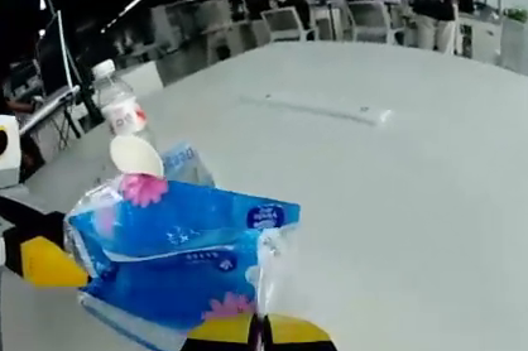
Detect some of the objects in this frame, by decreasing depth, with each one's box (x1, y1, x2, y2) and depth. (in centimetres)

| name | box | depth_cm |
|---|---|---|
| white office chair | [261, 8, 307, 42] | 254.5 |
| white office chair | [347, 0, 397, 45] | 200.3 |
| computer monitor | [37, 13, 75, 96] | 55.4 |
| clear plastic bottle | [93, 71, 155, 148] | 32.1 |

